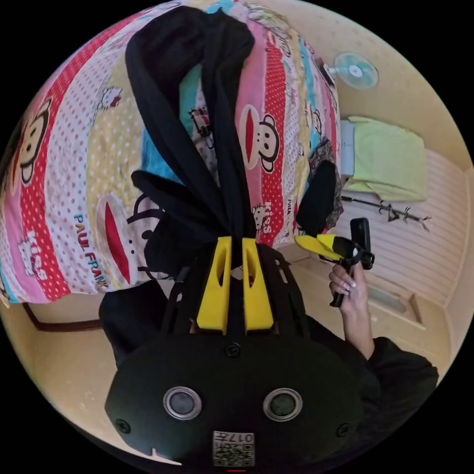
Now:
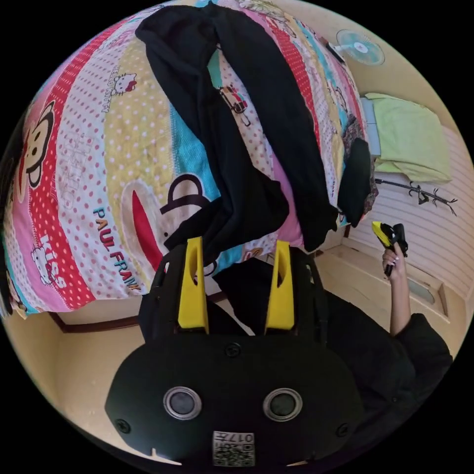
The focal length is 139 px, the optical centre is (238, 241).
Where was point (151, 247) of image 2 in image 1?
[118, 251]
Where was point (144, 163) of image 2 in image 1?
[117, 179]
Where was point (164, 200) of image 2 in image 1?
[130, 212]
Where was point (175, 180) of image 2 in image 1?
[140, 196]
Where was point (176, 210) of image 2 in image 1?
[140, 221]
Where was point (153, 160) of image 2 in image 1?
[124, 177]
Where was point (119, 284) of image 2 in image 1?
[90, 280]
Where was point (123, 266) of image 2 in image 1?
[95, 265]
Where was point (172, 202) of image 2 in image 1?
[136, 214]
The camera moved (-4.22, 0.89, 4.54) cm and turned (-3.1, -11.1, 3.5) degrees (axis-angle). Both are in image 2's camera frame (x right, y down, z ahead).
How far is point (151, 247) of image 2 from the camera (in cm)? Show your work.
Same point in image 1: (118, 251)
Lens distortion: too large to triangulate
Estimated depth ≈ 19.3 cm
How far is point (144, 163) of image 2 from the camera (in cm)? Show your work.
Same point in image 1: (117, 179)
Lens distortion: too large to triangulate
Estimated depth ≈ 15.4 cm
